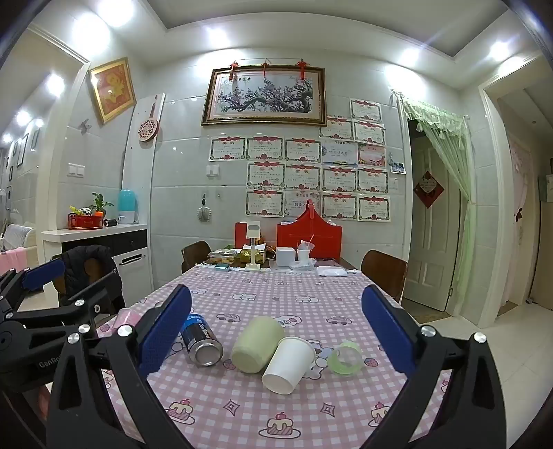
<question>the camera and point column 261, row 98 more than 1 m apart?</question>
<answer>yes</answer>
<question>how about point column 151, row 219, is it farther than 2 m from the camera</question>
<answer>no</answer>
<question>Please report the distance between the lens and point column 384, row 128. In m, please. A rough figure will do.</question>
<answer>1.5</answer>
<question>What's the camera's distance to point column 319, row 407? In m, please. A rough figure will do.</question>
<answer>0.2</answer>
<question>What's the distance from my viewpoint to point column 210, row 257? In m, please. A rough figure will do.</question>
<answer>1.1</answer>
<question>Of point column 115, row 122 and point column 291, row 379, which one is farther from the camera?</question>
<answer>point column 115, row 122</answer>
